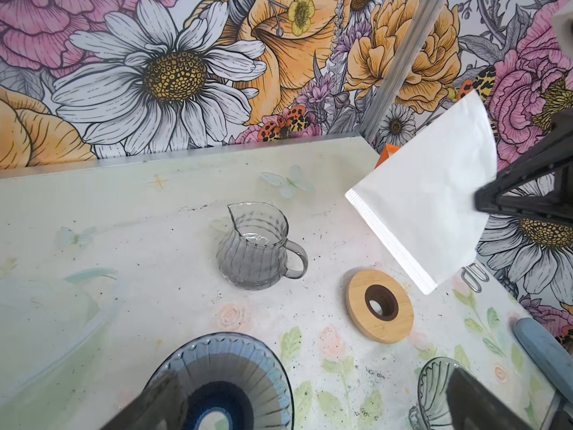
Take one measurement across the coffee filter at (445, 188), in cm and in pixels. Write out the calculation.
Actual size ≈ 9.2 cm
Edge pixels: (408, 142), (482, 234)
Apparent size = √((482 − 408)² + (234 − 142)²) = 118 px
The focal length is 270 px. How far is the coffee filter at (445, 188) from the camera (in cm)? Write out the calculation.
Distance = focal length × actual size / apparent size = 270 × 9.2 / 118 = 21.1 cm
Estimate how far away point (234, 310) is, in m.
0.389
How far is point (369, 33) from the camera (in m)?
0.631
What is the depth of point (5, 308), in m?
0.305
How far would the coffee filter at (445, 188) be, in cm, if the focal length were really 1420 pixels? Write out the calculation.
Distance = focal length × actual size / apparent size = 1420 × 9.2 / 118 = 110.7 cm
